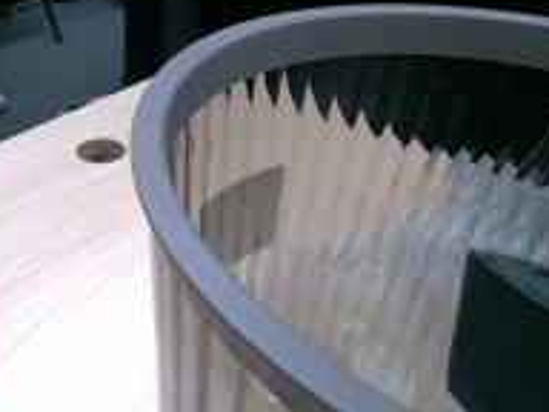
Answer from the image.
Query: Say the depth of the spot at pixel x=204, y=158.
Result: 20.2 cm.
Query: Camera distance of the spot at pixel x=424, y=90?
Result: 24.7 cm.
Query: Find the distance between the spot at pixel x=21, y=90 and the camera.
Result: 204.3 cm.
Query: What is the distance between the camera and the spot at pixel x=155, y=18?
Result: 169.1 cm.
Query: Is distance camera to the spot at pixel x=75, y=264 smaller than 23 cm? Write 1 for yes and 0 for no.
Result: 0
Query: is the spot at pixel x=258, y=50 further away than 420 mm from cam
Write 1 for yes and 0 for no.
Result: 0
